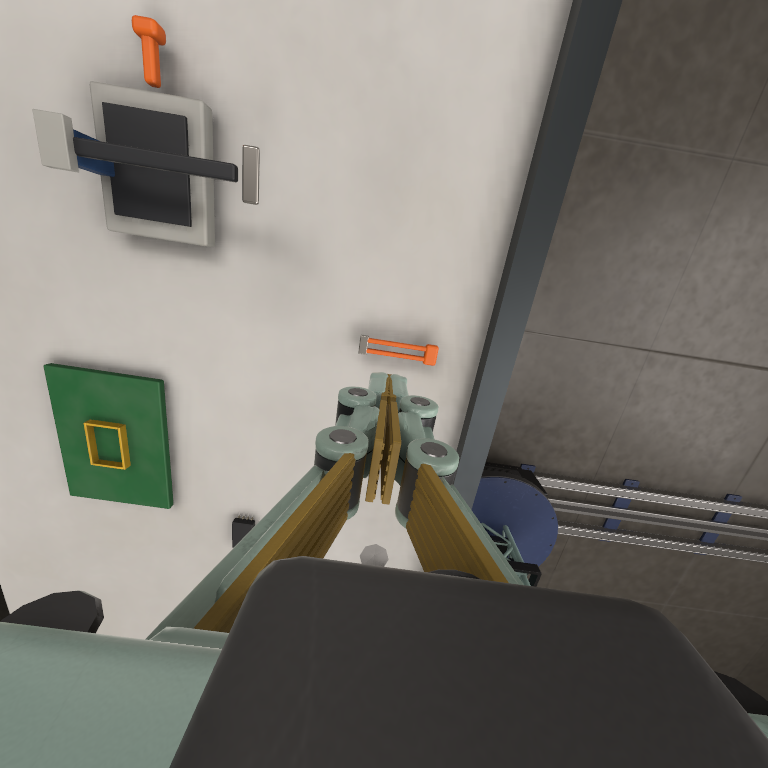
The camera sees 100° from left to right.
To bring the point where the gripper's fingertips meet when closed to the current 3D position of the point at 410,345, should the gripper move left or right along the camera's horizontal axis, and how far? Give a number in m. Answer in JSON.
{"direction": "right", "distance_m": 0.027}

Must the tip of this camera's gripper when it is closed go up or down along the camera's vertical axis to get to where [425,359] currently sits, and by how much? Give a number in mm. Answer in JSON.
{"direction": "up", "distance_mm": 41}

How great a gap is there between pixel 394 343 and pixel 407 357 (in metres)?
0.020

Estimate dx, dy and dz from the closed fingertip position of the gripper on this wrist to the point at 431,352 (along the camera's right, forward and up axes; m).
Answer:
(0.049, 0.132, 0.048)

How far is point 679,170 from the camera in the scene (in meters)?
0.993

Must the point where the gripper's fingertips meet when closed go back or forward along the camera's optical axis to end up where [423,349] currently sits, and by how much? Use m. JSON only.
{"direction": "forward", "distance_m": 0.133}

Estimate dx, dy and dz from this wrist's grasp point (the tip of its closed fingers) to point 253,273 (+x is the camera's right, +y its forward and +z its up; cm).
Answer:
(-13.7, 13.4, 13.1)

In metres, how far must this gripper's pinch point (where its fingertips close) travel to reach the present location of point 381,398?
0.026

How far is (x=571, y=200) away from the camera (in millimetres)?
1026

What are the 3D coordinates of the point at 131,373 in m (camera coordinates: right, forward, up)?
(-0.296, 0.378, 0.012)

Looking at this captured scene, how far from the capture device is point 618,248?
42.08 inches

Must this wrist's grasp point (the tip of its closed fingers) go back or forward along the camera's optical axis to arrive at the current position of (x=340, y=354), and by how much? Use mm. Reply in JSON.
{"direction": "forward", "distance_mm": 160}

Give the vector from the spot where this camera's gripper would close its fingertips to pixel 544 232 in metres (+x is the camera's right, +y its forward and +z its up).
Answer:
(0.148, 0.095, 0.155)

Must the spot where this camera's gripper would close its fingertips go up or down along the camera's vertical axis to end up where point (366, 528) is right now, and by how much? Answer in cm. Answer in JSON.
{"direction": "down", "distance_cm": 18.4}

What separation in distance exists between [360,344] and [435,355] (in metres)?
0.079

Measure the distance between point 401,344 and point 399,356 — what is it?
0.042 ft

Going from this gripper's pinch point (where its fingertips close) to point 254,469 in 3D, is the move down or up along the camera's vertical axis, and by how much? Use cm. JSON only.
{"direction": "down", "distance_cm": 9.6}

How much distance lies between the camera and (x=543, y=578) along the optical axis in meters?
1.550

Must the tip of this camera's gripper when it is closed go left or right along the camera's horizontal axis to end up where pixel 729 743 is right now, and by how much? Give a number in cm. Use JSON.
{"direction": "right", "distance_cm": 1.7}

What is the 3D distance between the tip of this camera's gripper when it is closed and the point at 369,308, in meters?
0.173
